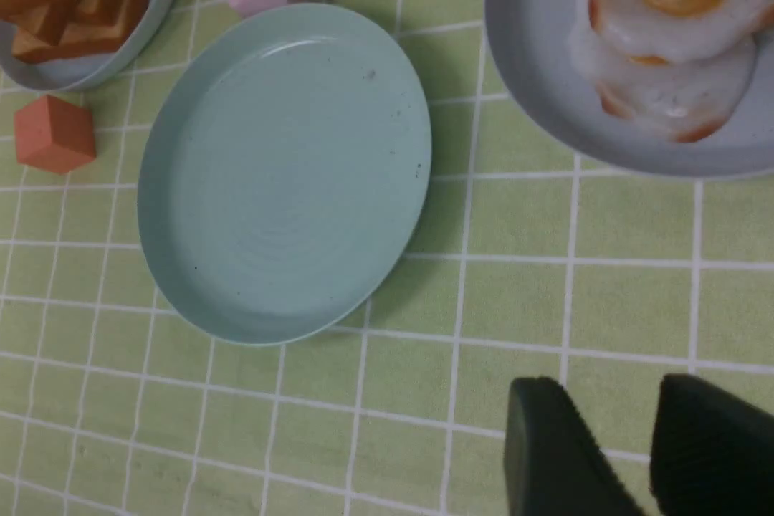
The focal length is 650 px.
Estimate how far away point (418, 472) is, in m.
0.302
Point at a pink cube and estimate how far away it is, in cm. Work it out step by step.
Position in the image: (54, 124)
Opposite edges: (52, 97), (56, 173)
Size in the image = sqrt((56 - 52)^2 + (173 - 97)^2) = 76 px
Real size: about 5.2 cm
Depth = focal length * real size / size in the image = 650 * 5.2 / 76 = 44.5 cm
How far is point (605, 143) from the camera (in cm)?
28.0
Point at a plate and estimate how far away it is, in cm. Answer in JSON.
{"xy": [286, 163], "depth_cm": 36.7}
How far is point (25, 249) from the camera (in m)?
0.467
